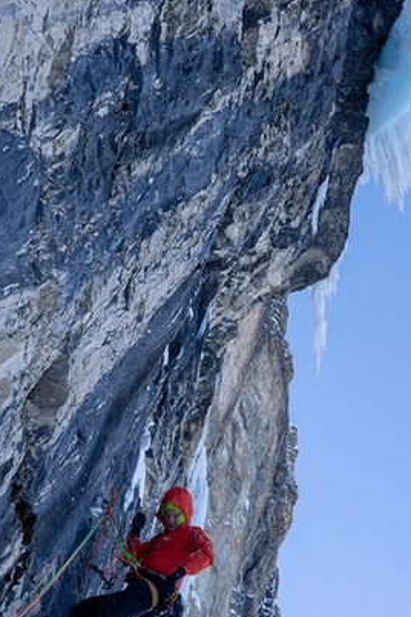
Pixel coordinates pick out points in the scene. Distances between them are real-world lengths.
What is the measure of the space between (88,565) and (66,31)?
13.2 feet

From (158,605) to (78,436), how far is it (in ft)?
4.72

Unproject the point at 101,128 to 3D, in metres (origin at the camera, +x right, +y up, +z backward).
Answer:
(-0.53, 0.91, -3.98)

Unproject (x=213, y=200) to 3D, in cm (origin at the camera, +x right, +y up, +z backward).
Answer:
(6, 82, -594)

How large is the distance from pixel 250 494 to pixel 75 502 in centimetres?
790

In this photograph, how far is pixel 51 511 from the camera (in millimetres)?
5035

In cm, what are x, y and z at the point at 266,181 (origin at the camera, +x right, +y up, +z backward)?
(54, 113, -700)

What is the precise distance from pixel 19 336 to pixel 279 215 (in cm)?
455

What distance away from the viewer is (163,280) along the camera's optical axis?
18.4 ft

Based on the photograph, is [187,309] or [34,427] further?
[187,309]

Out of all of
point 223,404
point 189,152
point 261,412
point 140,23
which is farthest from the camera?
point 261,412

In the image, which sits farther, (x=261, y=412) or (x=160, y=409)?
(x=261, y=412)

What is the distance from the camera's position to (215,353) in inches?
350

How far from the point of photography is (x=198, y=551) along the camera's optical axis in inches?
227

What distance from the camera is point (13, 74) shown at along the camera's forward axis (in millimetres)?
3202

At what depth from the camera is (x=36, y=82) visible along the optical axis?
3370 mm

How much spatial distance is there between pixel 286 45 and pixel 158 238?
199 cm

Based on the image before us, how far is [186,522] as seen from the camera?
6219 mm

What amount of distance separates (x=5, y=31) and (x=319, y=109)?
15.5 feet

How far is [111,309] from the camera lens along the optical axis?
4.82 m

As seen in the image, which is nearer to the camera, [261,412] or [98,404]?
[98,404]

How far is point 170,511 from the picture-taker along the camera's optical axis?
625cm

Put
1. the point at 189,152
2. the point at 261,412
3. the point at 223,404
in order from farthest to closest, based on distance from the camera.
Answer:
the point at 261,412 → the point at 223,404 → the point at 189,152
